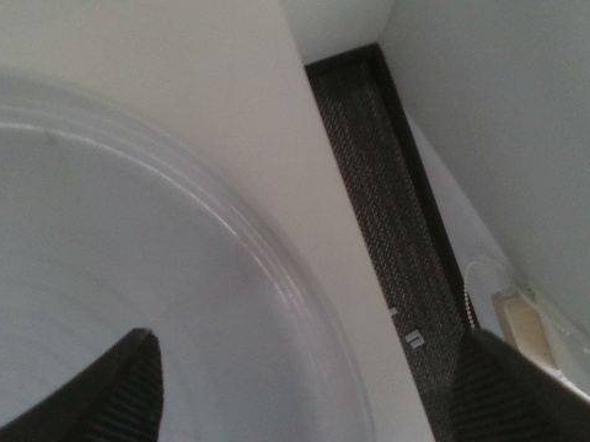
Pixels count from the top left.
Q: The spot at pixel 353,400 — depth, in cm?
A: 15.5 cm
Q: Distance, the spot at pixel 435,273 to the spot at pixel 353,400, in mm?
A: 645 mm
